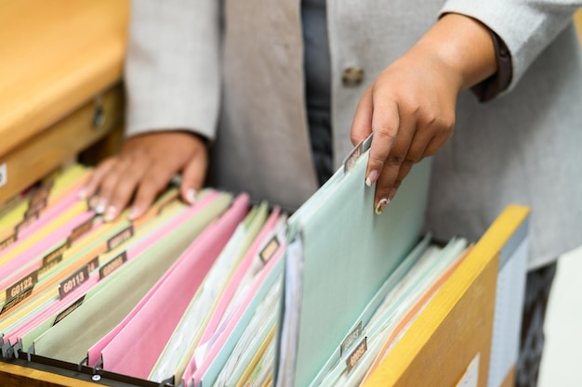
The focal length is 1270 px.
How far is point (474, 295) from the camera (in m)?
1.335
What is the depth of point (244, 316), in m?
1.306
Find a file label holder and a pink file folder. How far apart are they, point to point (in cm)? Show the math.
File label holder: pixel (356, 354), depth ≈ 125.2 cm
Pink file folder: pixel (94, 280), depth ≈ 136.6 cm
Difference across the image ≈ 28.4 cm
Depth difference = 136.6 - 125.2 = 11.4 cm
Distance = √(difference across the image² + depth difference²) = √(28.4² + 11.4²) = 30.6 cm
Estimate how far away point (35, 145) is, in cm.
157.2
